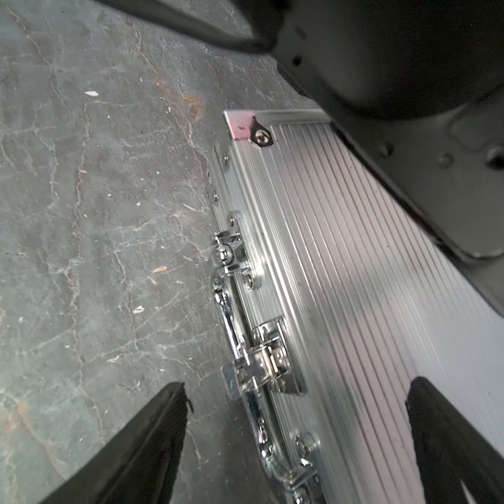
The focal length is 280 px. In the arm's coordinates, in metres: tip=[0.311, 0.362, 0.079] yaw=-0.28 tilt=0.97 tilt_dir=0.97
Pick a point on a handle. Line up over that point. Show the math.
Handle: at (231, 315)
Spot straight below the gripper: (248, 398)
Error right in the picture ≈ -0.013 m
Error up in the picture ≈ 0.038 m
Picture right, in the arm's axes = (cos(yaw), sin(yaw)) = (cos(-0.28), sin(-0.28)) = (0.961, -0.276)
Picture up, in the arm's axes = (-sin(yaw), cos(yaw)) = (0.276, 0.961)
Move = error right × picture right + error up × picture up = -0.013 × (0.961, -0.276) + 0.038 × (0.276, 0.961) = (-0.002, 0.040) m
Goal = tip + move = (0.311, 0.362) + (-0.002, 0.040) = (0.309, 0.402) m
Distance to move = √((-0.002)² + 0.040²) = 0.040 m
Already lined up (within 0.02 m)? 0.040 ≥ 0.02, so no
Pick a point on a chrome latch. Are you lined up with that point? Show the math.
Chrome latch: at (267, 361)
Spot straight below the gripper: (248, 398)
Error right in the picture ≈ -0.003 m
Error up in the picture ≈ 0.015 m
Picture right, in the arm's axes = (cos(yaw), sin(yaw)) = (cos(-0.28), sin(-0.28)) = (0.961, -0.276)
Picture up, in the arm's axes = (-sin(yaw), cos(yaw)) = (0.276, 0.961)
Move = error right × picture right + error up × picture up = -0.003 × (0.961, -0.276) + 0.015 × (0.276, 0.961) = (0.001, 0.015) m
Goal = tip + move = (0.311, 0.362) + (0.001, 0.015) = (0.312, 0.377) m
Distance to move = √(0.001² + 0.015²) = 0.015 m
Lined up (within 0.02 m)? 0.015 < 0.02, so yes
